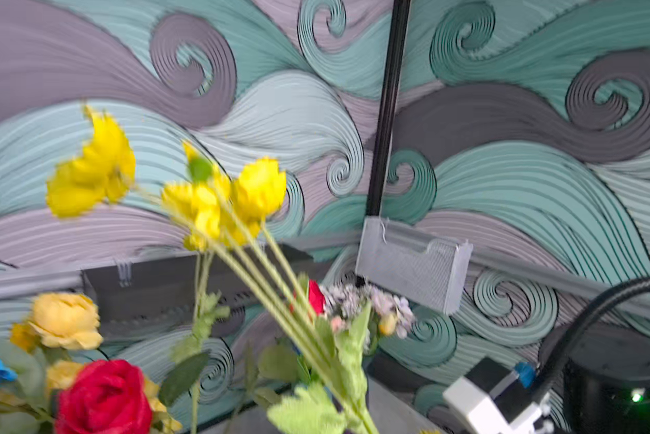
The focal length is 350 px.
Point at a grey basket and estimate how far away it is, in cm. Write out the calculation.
Location: (409, 261)
Opposite edges: (359, 250), (465, 280)
Size in the image = sqrt((465 - 359)^2 + (280 - 250)^2) = 110 px
Real size: about 27.5 cm
Depth = focal length * real size / size in the image = 350 * 27.5 / 110 = 87.5 cm
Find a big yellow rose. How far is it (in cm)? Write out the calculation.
Location: (64, 320)
Opposite edges: (65, 293), (65, 348)
Size in the image = 348 - 293 = 55 px
Real size: about 4.8 cm
Depth = focal length * real size / size in the image = 350 * 4.8 / 55 = 30.5 cm
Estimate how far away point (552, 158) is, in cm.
67.3
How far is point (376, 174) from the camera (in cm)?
96.5
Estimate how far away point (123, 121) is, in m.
0.567
